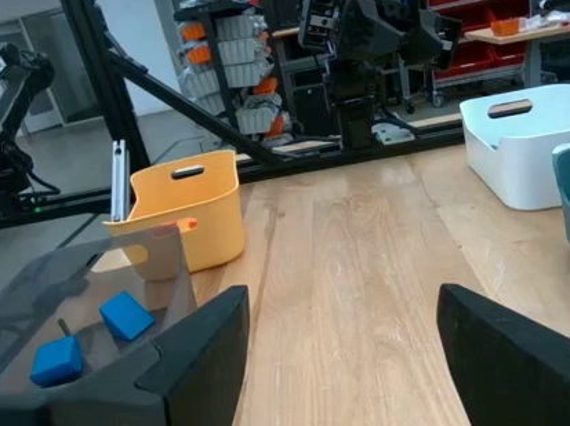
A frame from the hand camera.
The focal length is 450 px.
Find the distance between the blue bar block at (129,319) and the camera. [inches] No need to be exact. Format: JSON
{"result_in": 15}
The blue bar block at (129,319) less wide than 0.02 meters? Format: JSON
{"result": false}
